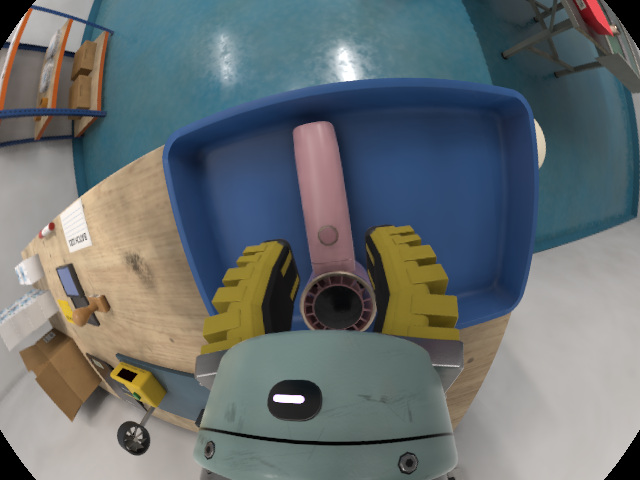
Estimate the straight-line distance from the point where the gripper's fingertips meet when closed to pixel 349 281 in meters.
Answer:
0.044

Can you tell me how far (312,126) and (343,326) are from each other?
0.139 meters

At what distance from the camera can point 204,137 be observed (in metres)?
0.150

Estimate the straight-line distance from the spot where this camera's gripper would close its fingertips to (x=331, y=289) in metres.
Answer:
0.034

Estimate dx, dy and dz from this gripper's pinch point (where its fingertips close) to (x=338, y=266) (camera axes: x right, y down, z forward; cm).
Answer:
(0.7, 0.3, 3.1)

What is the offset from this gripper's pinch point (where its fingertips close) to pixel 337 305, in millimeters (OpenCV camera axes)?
(6, 30, 30)

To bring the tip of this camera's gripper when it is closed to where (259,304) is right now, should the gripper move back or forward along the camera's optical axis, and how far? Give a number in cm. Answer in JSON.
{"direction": "back", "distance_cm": 3.6}

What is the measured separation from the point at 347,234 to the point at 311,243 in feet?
0.081

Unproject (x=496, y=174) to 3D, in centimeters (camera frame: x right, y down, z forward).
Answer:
(16.5, -6.1, 15.8)

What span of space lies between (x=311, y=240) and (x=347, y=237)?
0.024 metres

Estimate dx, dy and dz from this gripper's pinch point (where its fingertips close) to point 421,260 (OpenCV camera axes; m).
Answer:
(0.035, -0.006, -0.034)

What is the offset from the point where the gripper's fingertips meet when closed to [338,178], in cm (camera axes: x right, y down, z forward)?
(0.7, -5.5, 2.5)

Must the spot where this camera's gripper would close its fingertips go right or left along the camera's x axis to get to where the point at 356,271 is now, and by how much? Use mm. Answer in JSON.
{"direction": "right", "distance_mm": 20}

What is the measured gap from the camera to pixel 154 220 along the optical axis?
7.87 inches

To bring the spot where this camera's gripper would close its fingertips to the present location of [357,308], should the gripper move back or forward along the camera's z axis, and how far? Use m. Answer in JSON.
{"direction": "forward", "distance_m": 0.029}

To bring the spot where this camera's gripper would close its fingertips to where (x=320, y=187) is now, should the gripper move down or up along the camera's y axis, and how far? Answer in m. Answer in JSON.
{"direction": "up", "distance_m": 0.048}

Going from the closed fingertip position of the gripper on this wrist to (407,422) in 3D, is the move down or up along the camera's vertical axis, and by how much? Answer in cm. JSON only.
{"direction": "down", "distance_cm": 1.7}

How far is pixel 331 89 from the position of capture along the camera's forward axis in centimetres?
11.9

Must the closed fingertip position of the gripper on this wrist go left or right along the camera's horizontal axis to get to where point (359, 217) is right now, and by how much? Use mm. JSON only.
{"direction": "right", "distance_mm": 27}

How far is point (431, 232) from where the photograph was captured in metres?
0.181
